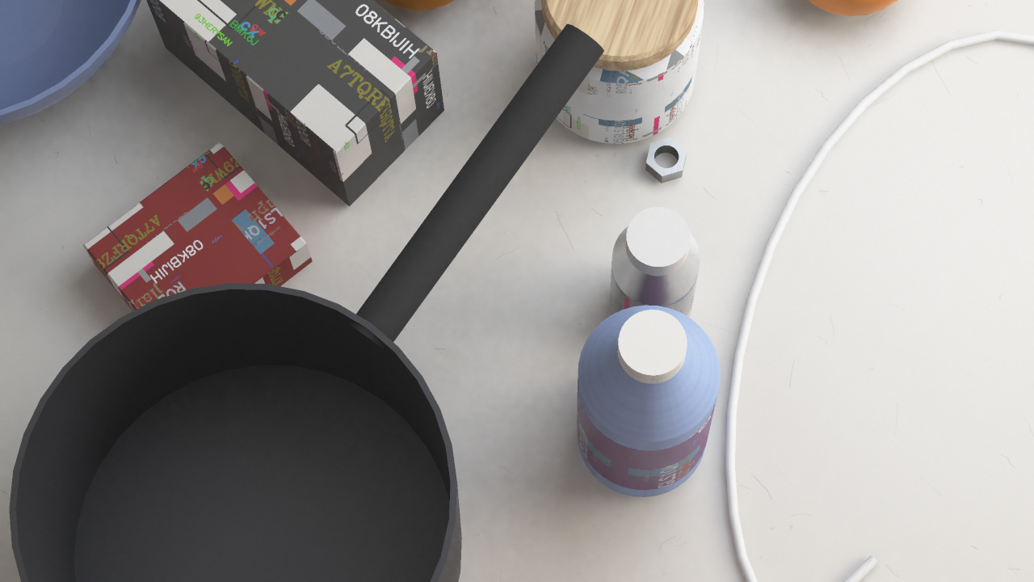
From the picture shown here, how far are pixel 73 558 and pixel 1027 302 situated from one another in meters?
0.49

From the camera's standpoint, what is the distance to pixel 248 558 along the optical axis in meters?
1.11

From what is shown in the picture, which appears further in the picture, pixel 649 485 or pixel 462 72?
pixel 462 72

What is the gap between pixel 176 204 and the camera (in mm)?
1147

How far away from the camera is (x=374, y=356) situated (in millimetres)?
1070

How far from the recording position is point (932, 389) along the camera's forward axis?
3.735ft

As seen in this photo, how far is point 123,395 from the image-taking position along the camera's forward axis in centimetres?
110.3

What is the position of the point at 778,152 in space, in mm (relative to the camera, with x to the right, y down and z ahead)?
(136, -72, 1181)

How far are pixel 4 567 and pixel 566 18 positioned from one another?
38.6 cm

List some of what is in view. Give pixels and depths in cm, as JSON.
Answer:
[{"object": "bottle", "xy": [645, 399], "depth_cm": 100.7}]

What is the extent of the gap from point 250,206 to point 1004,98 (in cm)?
39.7

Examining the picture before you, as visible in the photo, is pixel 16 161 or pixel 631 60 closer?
pixel 631 60

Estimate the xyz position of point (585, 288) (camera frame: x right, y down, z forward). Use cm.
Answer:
(3.5, -0.1, 115.9)

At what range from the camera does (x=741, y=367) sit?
1140 mm

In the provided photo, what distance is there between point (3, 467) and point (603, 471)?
0.30 metres

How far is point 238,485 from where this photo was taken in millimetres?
1126

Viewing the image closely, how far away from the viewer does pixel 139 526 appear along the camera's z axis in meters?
1.12

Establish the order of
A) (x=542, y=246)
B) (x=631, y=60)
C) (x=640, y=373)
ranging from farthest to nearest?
1. (x=542, y=246)
2. (x=631, y=60)
3. (x=640, y=373)
